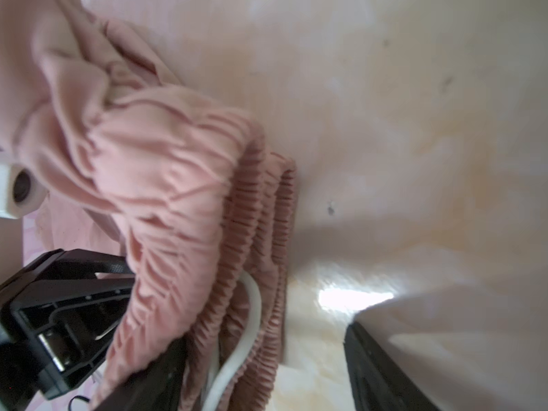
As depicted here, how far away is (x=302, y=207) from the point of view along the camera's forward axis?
0.099 meters

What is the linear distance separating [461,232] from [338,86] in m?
0.056

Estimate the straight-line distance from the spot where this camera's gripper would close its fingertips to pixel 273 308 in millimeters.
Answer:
16

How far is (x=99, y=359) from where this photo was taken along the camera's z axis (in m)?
0.144

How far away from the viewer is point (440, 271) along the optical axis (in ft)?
0.241

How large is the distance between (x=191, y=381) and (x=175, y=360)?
1.1 centimetres

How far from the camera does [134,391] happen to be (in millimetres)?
61

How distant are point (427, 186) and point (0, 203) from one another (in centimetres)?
19.8

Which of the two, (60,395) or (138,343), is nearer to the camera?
(138,343)

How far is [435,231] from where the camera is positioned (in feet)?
0.237

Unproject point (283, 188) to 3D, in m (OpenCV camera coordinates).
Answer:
(0.004, -0.007, 0.096)

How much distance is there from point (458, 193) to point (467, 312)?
0.034 meters

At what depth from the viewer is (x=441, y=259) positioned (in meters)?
0.073

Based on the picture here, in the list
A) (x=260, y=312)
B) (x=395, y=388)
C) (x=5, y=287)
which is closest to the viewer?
(x=395, y=388)

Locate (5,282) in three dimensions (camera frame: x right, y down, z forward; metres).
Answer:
(-0.164, 0.044, 0.135)

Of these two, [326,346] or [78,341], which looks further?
[78,341]

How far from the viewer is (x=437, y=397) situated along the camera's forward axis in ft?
0.269

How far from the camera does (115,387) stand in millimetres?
63

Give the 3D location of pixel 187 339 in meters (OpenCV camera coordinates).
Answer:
(-0.030, 0.043, 0.079)

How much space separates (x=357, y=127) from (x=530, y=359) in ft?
0.254

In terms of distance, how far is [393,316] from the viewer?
8.6 centimetres

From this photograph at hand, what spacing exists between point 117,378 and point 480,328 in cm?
10.7

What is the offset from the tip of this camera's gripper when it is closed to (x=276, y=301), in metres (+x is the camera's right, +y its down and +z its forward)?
(0.006, -0.007, 0.017)

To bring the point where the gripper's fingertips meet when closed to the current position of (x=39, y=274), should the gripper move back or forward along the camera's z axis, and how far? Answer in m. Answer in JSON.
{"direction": "forward", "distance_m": 0.046}

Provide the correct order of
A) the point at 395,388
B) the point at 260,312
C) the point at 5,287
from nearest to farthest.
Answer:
the point at 395,388 < the point at 260,312 < the point at 5,287

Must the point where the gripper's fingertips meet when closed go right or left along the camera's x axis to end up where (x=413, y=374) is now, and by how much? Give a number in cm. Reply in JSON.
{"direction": "right", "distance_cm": 5.5}

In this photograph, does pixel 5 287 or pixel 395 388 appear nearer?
pixel 395 388
